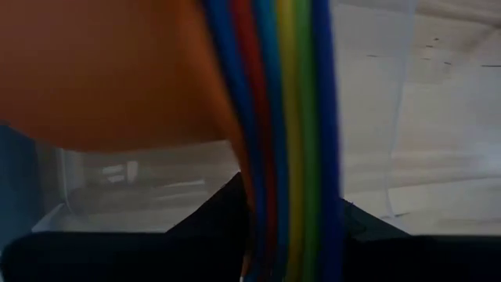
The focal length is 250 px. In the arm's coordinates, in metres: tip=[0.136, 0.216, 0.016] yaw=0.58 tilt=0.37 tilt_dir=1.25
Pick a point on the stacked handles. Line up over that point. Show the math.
Stacked handles: at (290, 157)
Where the gripper would land: (253, 171)
Gap right in the picture ~ -0.007 m, after correcting for the viewing angle (in raw pixels, the point is right of the landing spot)
Gap up in the picture ~ 0.019 m
Picture right, in the arm's axes = (cos(yaw), sin(yaw)) = (cos(0.58), sin(0.58)) = (0.836, 0.548)
Picture up, in the arm's axes = (-sin(yaw), cos(yaw)) = (-0.548, 0.836)
Move = gap right * picture right + gap up * picture up = -0.007 * (0.836, 0.548) + 0.019 * (-0.548, 0.836) = (-0.016, 0.012) m
Target = tip + move = (0.136, 0.216) + (-0.016, 0.012) = (0.120, 0.228) m
Length of the move = sqrt((-0.016)**2 + 0.012**2) = 0.02000 m
Lined up already (within 0.02 m)? 0.02000 >= 0.02, so no
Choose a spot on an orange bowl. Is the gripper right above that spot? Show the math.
Orange bowl: at (102, 70)
Where the gripper would land: (253, 171)
Gap right in the picture ~ -0.068 m
Gap up in the picture ~ 0.051 m
Picture right, in the arm's axes = (cos(yaw), sin(yaw)) = (cos(0.58), sin(0.58)) = (0.836, 0.548)
Picture up, in the arm's axes = (-sin(yaw), cos(yaw)) = (-0.548, 0.836)
Move = gap right * picture right + gap up * picture up = -0.068 * (0.836, 0.548) + 0.051 * (-0.548, 0.836) = (-0.085, 0.005) m
Target = tip + move = (0.136, 0.216) + (-0.085, 0.005) = (0.051, 0.221) m
Length of the move = sqrt((-0.085)**2 + 0.005**2) = 0.085 m
Lined up (within 0.02 m)? 0.085 >= 0.02, so no
